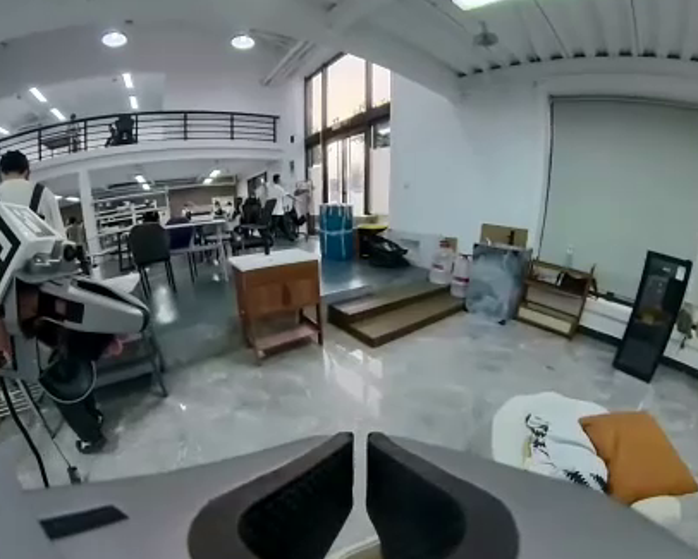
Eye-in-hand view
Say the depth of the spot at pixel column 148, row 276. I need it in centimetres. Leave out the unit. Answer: 357
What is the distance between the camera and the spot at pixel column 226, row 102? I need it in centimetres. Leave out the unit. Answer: 618
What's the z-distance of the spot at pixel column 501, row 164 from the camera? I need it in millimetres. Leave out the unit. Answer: 2781
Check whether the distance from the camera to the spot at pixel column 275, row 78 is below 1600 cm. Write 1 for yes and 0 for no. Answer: 1
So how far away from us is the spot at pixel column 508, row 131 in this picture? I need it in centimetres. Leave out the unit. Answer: 263
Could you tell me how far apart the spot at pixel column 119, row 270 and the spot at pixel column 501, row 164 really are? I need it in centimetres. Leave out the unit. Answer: 645
